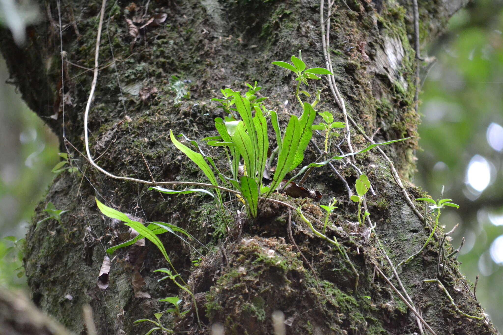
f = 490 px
Input: Let me know the depth of the withered leaf near <298, 191>. (in meters)
Output: 0.816m
Input: Hey, which is nearer the camera, pixel <219, 57> or pixel <285, 157>?
Output: pixel <285, 157>
Input: I'd like the distance from the camera to the tiny sprout near <359, 198>. (in meters)
Output: 0.757m
Input: From this vantage point, how far off is pixel <328, 103>? (in meters)
Output: 0.951m
